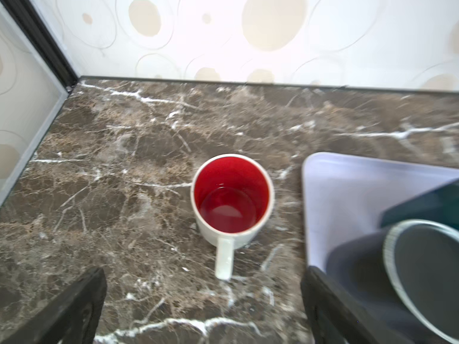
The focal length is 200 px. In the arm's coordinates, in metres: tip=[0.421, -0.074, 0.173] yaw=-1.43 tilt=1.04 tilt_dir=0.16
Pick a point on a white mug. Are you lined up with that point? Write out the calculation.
White mug: pixel (229, 174)
Where the gripper would land if it went straight down: (205, 295)
Offset right in the image ~ 0.033 m
Offset up in the image ~ 0.119 m
Image right, in the arm's axes = (cos(yaw), sin(yaw)) = (cos(-1.43), sin(-1.43)) = (0.140, -0.990)
Image up, in the arm's axes = (-sin(yaw), cos(yaw)) = (0.990, 0.140)
Move = offset right * image right + offset up * image up = 0.033 * (0.140, -0.990) + 0.119 * (0.990, 0.140) = (0.122, -0.016) m
Goal = tip + move = (0.421, -0.074) + (0.122, -0.016) = (0.543, -0.090) m
Length of the move = sqrt(0.122**2 + (-0.016)**2) = 0.123 m
Lined up (within 0.02 m)? 0.123 >= 0.02, so no
